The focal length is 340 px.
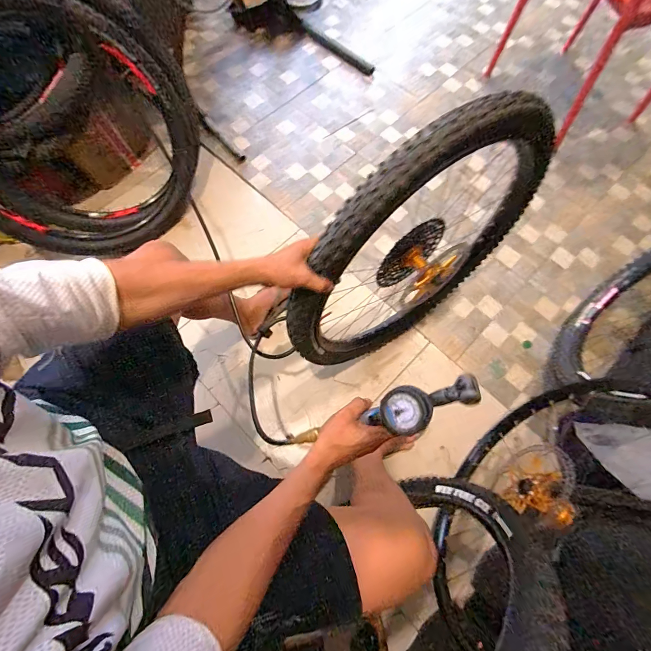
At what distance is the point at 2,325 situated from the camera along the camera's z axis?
27.3 centimetres

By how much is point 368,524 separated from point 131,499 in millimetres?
333

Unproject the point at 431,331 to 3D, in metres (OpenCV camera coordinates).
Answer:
(0.341, 0.019, 1.089)

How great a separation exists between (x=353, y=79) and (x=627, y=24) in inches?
36.98

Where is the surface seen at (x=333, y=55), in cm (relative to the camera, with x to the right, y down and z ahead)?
(3.5, -123.5, 154.5)

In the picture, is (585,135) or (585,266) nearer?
(585,266)

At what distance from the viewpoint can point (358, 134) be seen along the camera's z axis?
1.36 meters

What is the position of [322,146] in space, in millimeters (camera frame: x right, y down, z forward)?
(-10, -713, 1344)

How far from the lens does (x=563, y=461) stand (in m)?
0.66

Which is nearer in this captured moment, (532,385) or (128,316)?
(128,316)

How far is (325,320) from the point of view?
728 mm

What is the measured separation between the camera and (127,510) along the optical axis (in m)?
0.37

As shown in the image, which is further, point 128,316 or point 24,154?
point 24,154

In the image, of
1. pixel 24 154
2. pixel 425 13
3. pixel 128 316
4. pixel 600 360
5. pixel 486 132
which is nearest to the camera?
pixel 128 316

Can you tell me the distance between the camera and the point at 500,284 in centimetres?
115.9

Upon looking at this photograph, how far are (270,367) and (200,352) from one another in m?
0.22

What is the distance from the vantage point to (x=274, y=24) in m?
1.57

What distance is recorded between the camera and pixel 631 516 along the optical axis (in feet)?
1.69

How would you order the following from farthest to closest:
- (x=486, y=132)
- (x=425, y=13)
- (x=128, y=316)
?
1. (x=425, y=13)
2. (x=486, y=132)
3. (x=128, y=316)

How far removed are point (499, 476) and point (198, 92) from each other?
181.5 centimetres

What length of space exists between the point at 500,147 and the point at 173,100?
3.724 feet

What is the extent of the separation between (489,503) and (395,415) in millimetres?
340

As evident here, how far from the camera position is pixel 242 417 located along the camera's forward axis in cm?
102.2
